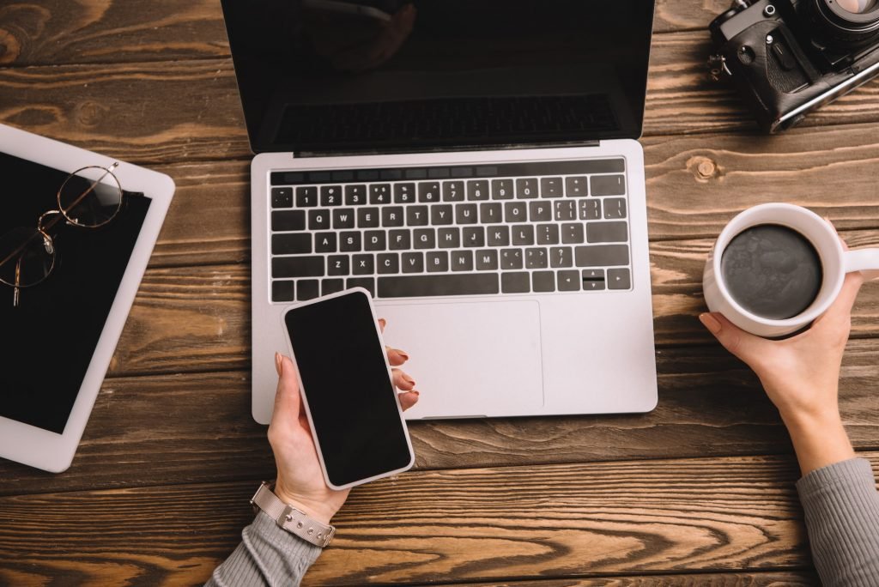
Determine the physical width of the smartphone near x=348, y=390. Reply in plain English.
About 6.6 cm.
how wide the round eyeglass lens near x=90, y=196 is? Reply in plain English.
5.2 cm, roughly.
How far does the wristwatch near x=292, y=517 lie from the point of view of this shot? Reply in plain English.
It's 61.4 cm away.
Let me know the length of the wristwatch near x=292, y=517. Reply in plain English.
Roughly 6.5 cm at its longest.
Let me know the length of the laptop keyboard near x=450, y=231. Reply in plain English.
Best guess, 27.4 cm.
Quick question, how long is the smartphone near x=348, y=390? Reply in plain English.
Around 13.6 cm long.
